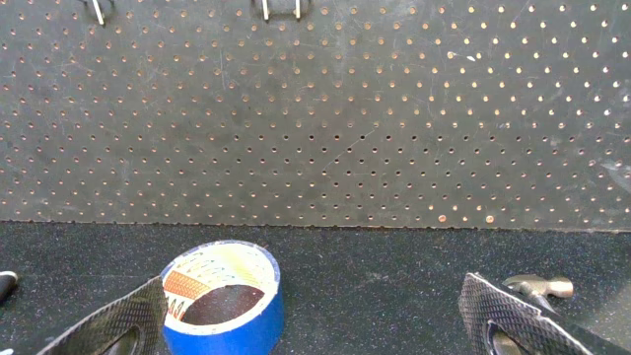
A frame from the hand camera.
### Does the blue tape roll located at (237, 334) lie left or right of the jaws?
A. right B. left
B. left

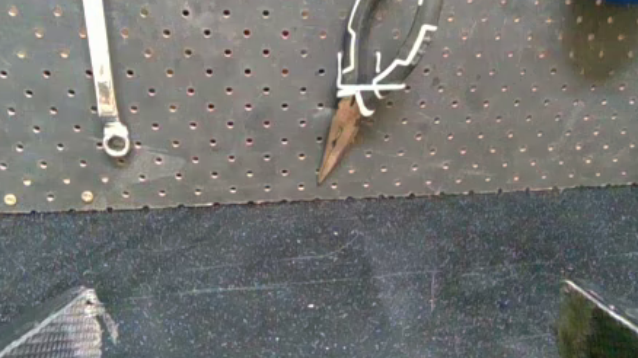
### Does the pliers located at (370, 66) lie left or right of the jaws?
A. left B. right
B. right

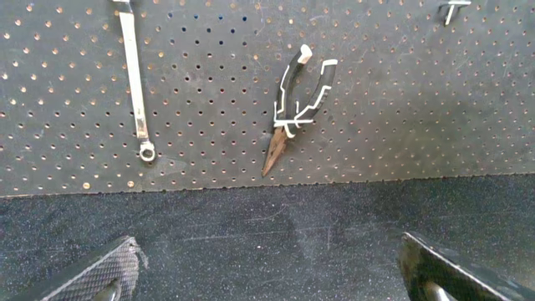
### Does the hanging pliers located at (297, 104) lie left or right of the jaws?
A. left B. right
B. right

